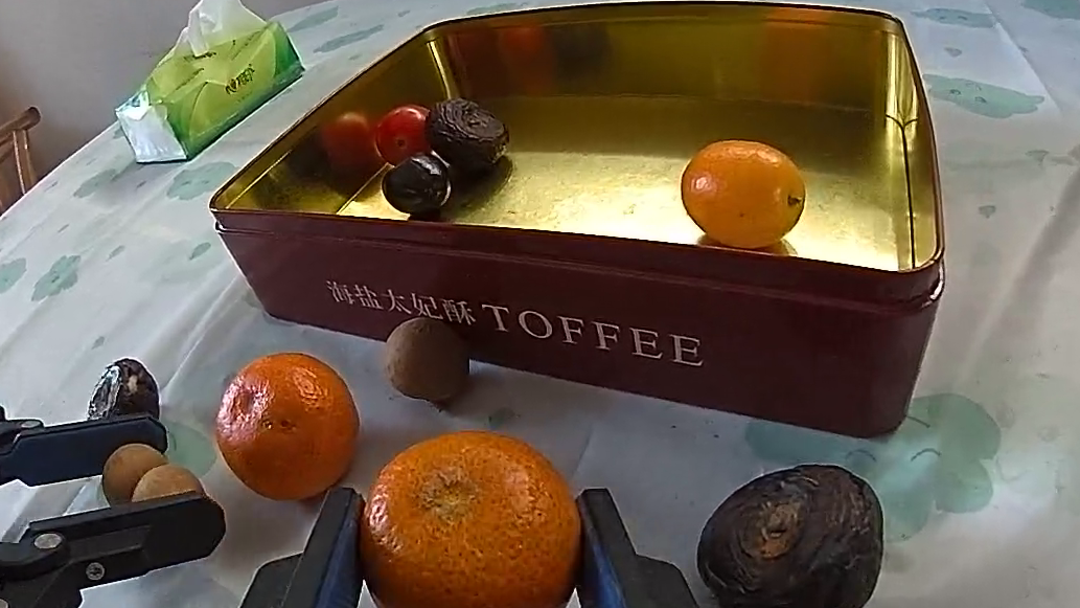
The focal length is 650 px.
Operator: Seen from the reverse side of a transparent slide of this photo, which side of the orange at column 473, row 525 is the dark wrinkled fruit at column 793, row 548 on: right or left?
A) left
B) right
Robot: A
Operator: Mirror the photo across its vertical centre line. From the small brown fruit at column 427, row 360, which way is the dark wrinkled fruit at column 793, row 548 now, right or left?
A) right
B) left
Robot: B
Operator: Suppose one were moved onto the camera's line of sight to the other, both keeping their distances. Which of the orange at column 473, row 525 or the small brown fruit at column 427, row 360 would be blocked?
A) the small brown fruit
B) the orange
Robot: A
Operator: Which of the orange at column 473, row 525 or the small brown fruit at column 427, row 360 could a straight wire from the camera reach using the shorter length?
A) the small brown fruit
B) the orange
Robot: B
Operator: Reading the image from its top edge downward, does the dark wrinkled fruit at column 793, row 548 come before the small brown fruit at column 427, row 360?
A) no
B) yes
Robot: A
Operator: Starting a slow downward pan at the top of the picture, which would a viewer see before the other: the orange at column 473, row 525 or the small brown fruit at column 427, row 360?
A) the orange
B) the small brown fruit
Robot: B
